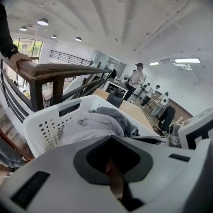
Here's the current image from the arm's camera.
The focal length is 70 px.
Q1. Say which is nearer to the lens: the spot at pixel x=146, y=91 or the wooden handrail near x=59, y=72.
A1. wooden handrail near x=59, y=72

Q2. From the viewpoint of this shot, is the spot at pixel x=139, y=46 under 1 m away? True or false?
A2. False.

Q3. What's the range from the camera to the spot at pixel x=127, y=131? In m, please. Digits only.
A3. 0.20

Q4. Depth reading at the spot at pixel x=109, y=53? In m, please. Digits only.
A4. 4.40

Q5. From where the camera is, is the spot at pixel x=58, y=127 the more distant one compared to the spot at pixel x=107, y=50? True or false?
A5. False.

